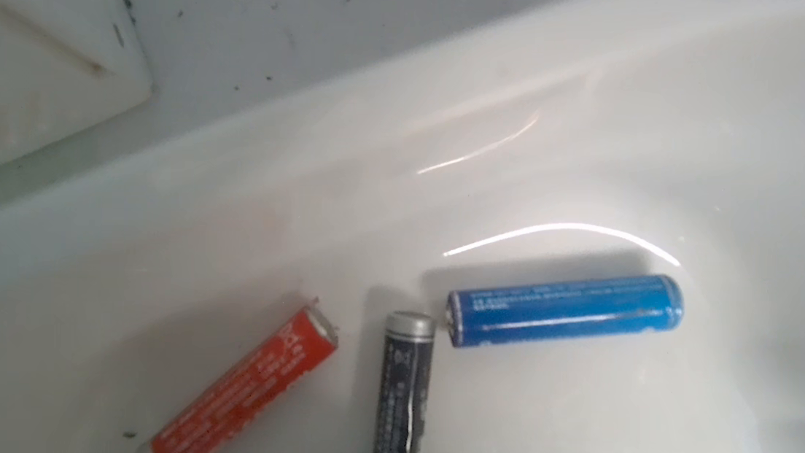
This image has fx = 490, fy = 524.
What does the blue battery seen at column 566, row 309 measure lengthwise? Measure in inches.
close to 1.7 in

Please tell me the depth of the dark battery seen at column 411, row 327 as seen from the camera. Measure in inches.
Roughly 3.6 in from the viewpoint.

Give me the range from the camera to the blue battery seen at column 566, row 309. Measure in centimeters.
Roughly 8.9 cm.

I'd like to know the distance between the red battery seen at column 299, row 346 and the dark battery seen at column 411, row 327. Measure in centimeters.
Approximately 2.1 cm.

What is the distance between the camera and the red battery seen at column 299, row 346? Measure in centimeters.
It's roughly 9.0 cm from the lens.

